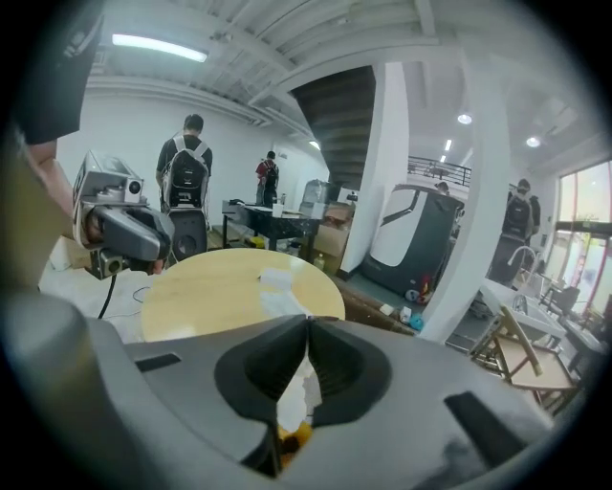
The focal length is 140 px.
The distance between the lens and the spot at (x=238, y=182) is 3.18 m.
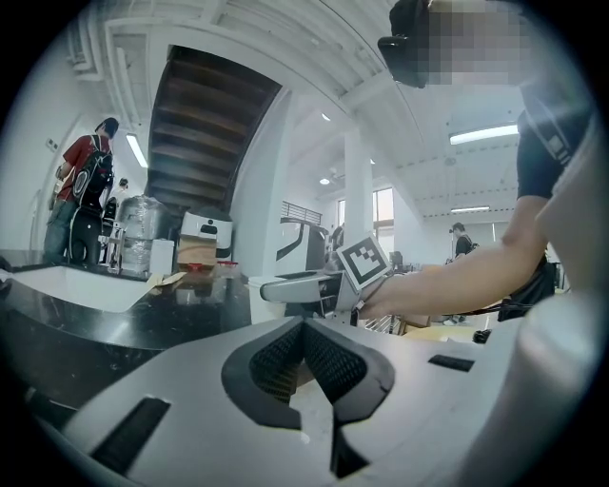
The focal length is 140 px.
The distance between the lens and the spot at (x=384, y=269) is 0.20 m.
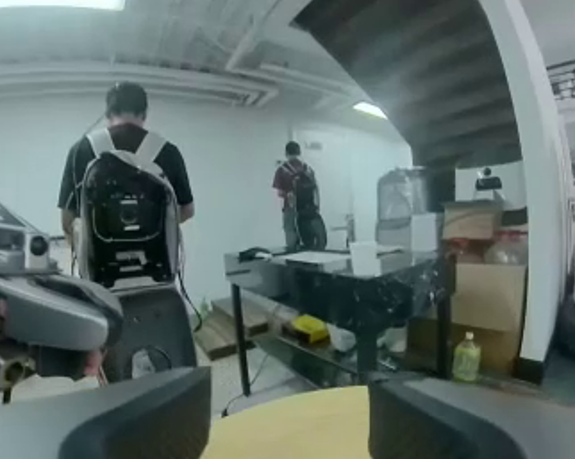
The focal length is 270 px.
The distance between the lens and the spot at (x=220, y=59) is 2.83 m.
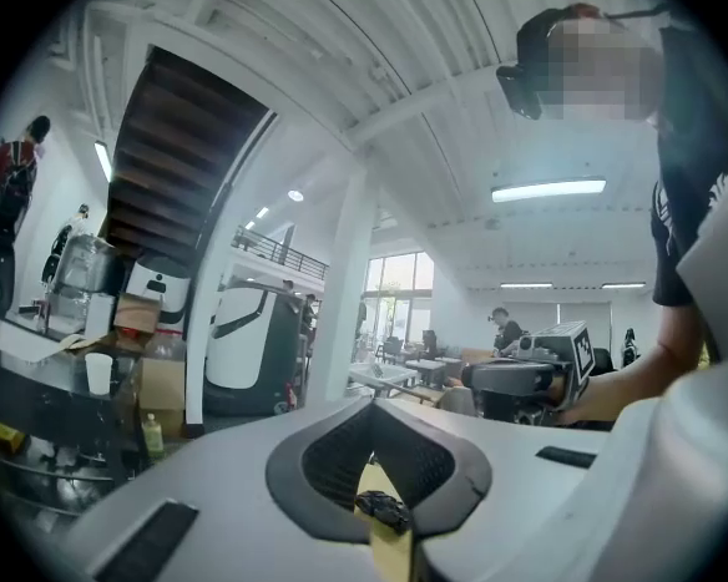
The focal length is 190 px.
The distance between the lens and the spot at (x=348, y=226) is 1.61 m.
